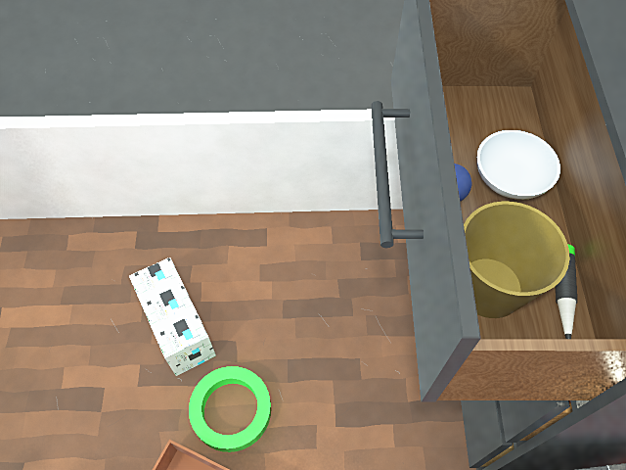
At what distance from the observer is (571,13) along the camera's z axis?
50.7 centimetres

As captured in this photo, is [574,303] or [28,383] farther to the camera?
[28,383]

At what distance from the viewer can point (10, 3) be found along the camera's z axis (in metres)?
2.146

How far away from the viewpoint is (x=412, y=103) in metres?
0.539

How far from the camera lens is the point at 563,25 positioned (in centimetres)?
58.8

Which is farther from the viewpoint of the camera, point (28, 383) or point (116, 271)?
point (116, 271)

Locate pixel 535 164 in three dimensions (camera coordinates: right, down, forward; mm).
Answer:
(229, -73, 609)

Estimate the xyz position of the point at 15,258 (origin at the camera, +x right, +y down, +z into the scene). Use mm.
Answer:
(-474, 38, 941)

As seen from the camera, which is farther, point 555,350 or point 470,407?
point 470,407

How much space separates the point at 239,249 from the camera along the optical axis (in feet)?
3.129

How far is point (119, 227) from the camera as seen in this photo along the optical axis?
38.27 inches

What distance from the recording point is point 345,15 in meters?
2.130

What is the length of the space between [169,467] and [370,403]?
0.283 meters

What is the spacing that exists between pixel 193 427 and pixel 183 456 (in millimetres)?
42

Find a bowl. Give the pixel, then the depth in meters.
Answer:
[517,164], 0.612 meters

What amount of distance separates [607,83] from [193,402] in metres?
0.627

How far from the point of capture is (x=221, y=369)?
0.829 meters

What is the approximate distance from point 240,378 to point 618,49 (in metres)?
0.602
